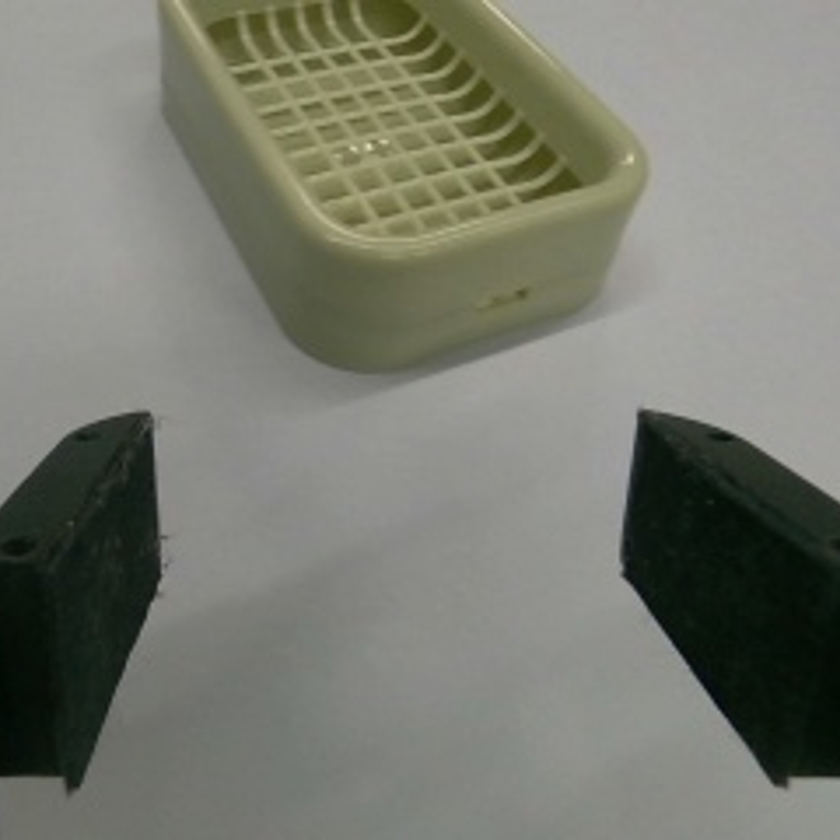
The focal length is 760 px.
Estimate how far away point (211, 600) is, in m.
0.14
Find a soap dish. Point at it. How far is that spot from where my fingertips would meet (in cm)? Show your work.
Where the fingertips would meet: at (376, 470), depth ≈ 11.4 cm
Soap dish: at (421, 169), depth ≈ 19.0 cm
Ahead = object depth - fingertip depth = 19.0 - 11.4 = 7.6 cm
Right of the fingertips ≈ 1.8 cm
Down from the fingertips ≈ -7.0 cm
Distance = sqrt(ahead^2 + right^2 + down^2) = sqrt(7.6^2 + 1.8^2 + (-7.0)^2) = 10.5 cm
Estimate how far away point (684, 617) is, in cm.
8.7
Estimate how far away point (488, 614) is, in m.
0.14
